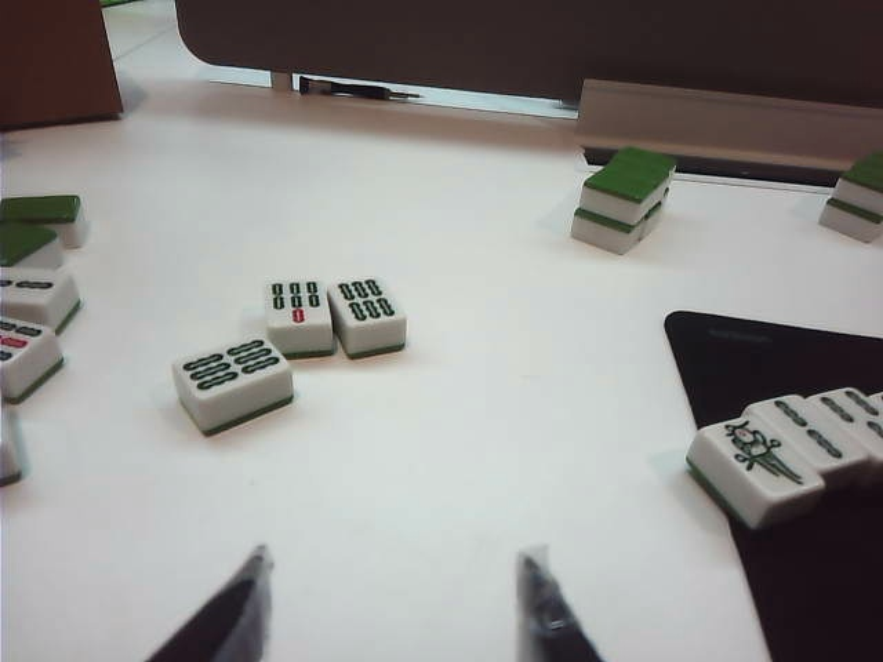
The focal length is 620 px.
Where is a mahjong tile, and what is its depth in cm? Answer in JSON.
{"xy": [228, 385], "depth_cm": 27.0}
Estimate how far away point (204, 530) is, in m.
0.237
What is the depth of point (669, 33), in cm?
63.7
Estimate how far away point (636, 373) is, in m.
0.341
